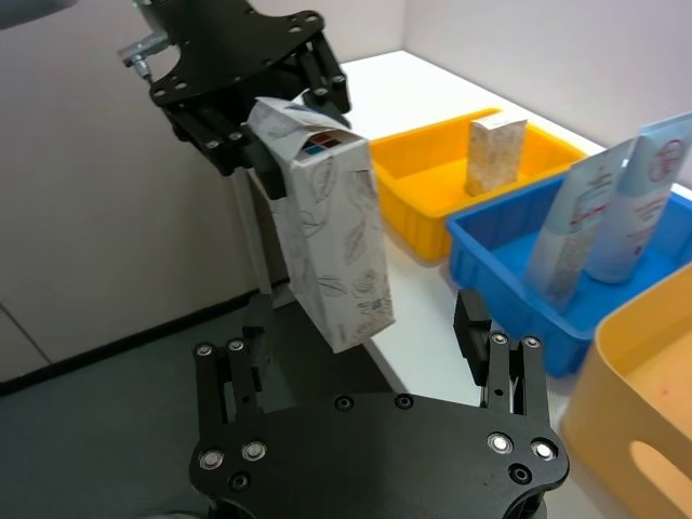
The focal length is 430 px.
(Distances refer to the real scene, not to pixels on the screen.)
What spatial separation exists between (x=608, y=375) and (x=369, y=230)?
17.9cm

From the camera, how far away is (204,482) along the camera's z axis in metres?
0.104

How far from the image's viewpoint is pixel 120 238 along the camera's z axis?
996 mm

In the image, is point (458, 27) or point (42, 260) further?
point (42, 260)

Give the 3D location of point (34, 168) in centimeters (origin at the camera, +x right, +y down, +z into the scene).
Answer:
(-61.3, -17.5, 82.1)

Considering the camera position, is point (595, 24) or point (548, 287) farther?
point (595, 24)

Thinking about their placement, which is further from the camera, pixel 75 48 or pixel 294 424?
pixel 75 48

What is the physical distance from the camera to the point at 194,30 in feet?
0.700

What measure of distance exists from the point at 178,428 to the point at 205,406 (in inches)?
40.29

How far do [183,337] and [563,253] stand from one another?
110.1cm

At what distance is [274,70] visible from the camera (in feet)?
0.653

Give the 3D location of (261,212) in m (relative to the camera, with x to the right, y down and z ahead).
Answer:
(-0.227, -0.118, 1.110)

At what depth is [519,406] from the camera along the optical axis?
0.455ft

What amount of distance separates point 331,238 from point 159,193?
3.003 ft

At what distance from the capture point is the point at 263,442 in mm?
113

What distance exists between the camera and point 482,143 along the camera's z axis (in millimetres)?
512

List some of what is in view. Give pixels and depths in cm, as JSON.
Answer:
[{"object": "carton", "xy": [330, 239], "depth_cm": 17.0}]

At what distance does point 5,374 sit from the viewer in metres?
1.093
